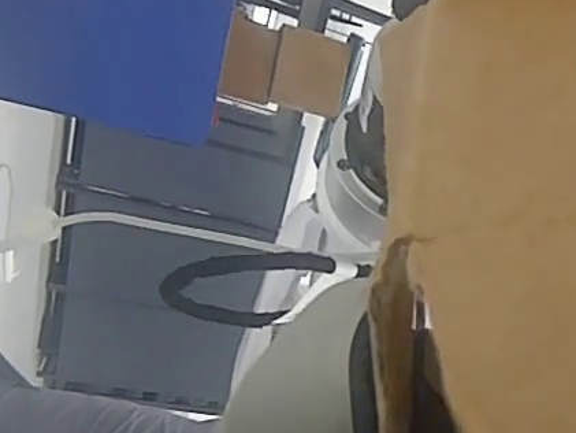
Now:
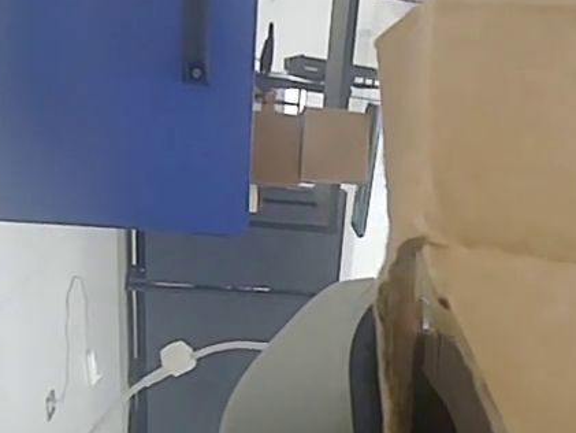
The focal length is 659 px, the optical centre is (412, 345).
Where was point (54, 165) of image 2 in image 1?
[6, 38]
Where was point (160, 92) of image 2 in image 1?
out of view
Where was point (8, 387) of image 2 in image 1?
out of view
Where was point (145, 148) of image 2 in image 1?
[110, 34]
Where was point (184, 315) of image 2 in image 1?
[115, 225]
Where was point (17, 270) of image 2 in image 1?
out of view
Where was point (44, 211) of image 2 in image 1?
out of view
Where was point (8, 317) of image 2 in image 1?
out of view
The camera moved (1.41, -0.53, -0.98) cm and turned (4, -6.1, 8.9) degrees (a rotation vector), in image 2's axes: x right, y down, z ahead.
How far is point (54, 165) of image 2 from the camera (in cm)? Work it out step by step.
In image 1: (6, 38)
Lens distortion: too large to triangulate
Depth by eye ≈ 53.3 cm
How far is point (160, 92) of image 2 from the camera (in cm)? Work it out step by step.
In image 1: out of view, so can't triangulate
Depth by eye ≈ 55.0 cm
